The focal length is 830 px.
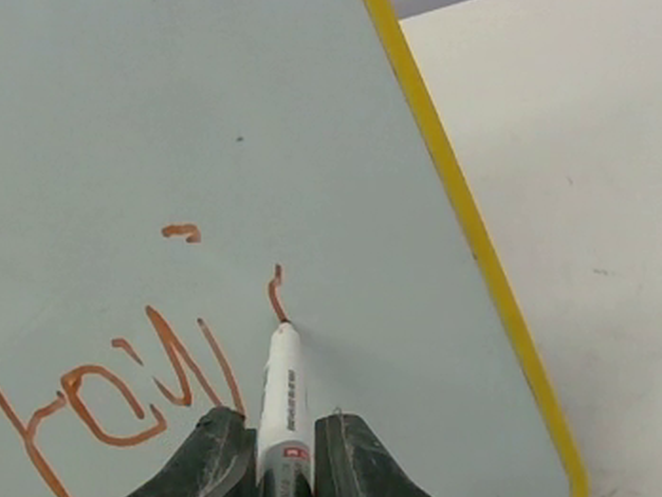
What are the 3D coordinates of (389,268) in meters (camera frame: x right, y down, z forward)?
(0.016, 0.006, 0.234)

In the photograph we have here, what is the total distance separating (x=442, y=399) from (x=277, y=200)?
8.1 centimetres

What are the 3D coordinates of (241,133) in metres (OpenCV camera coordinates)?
(-0.023, -0.029, 0.214)

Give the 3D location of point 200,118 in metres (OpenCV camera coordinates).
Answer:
(-0.033, -0.032, 0.210)

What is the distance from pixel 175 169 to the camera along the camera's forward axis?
0.698 feet

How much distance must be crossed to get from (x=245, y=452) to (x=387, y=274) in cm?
12.2

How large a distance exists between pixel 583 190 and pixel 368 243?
8.25 inches

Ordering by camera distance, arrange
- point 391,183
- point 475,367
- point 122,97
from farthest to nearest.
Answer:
point 475,367 → point 391,183 → point 122,97

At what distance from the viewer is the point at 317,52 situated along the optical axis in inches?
8.35

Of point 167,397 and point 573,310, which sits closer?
point 167,397

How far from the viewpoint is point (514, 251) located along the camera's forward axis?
1.286 ft

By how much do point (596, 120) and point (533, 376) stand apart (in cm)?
22.0

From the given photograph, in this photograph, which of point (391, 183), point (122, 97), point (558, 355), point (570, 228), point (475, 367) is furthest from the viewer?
point (570, 228)

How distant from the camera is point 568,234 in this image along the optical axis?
391mm

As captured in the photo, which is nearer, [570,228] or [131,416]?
[131,416]

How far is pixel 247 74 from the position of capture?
0.210 m

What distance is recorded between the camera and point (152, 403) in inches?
9.03

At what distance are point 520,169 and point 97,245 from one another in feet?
0.876

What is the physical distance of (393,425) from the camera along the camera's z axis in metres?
0.248

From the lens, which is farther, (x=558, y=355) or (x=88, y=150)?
(x=558, y=355)

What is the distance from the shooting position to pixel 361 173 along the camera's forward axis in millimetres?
224

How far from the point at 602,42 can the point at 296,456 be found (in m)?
0.407

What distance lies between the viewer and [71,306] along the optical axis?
0.216 metres
